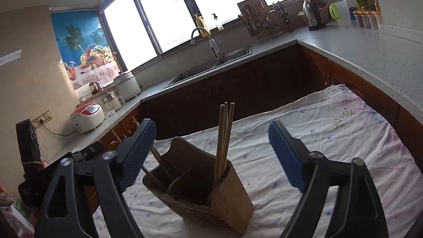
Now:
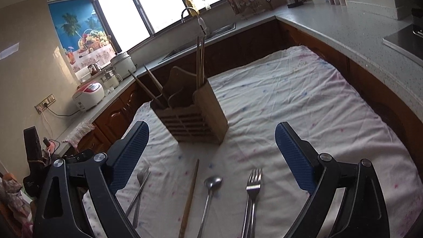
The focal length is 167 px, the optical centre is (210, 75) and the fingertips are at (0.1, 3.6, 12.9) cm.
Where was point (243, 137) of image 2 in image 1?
[274, 230]
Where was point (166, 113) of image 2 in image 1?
[167, 198]
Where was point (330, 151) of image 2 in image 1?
out of view
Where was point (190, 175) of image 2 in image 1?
out of view
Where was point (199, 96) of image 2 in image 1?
[219, 197]
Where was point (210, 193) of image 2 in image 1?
out of view
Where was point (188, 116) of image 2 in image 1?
[199, 213]
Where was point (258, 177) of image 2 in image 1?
out of view
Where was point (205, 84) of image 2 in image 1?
[228, 174]
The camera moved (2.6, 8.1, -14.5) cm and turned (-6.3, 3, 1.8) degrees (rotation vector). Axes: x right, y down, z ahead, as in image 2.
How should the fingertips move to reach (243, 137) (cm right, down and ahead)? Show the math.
Same point in image 1: (274, 230)
Lens distortion: too large to triangulate
Estimated depth: about 32.6 cm
Right of the camera: about 6.8 cm
Down from the camera: about 12.9 cm
From the fingertips = (right, down, depth) - fingertips = (6.8, 12.9, 32.6) - (0.1, 3.6, 12.9) = (6.7, 9.3, 19.7) cm
Between the fingers? no
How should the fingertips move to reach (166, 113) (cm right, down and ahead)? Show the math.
Same point in image 1: (167, 198)
Lens distortion: too large to triangulate
Estimated depth: about 35.7 cm
Right of the camera: about -9.8 cm
Down from the camera: about 8.5 cm
From the fingertips = (right, down, depth) - fingertips = (-9.8, 8.5, 35.7) - (0.1, 3.6, 12.9) = (-9.9, 4.9, 22.8) cm
Between the fingers? no
